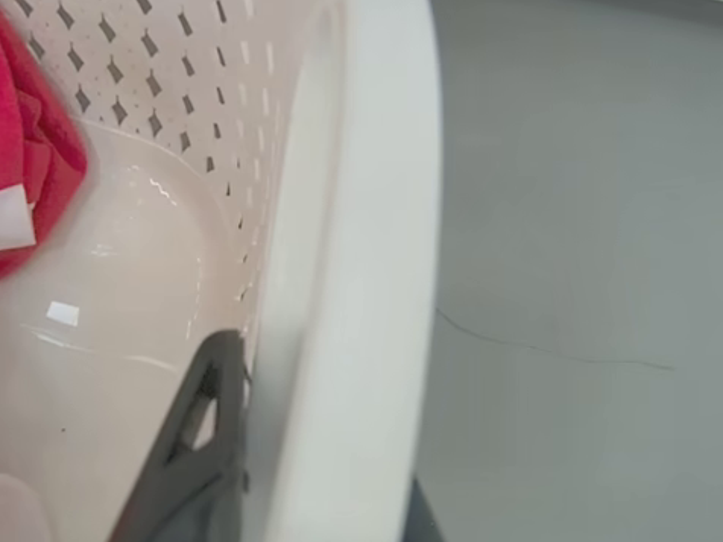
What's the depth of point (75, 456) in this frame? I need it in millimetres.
About 210 millimetres.

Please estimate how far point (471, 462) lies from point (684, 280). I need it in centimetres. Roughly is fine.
Roughly 9 centimetres in a straight line.

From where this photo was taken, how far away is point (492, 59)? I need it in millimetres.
Its depth is about 267 millimetres.

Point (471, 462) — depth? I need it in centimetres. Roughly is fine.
Estimated at 22 centimetres.

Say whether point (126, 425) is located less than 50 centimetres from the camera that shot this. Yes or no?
Yes.

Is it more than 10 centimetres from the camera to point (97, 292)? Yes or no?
Yes.

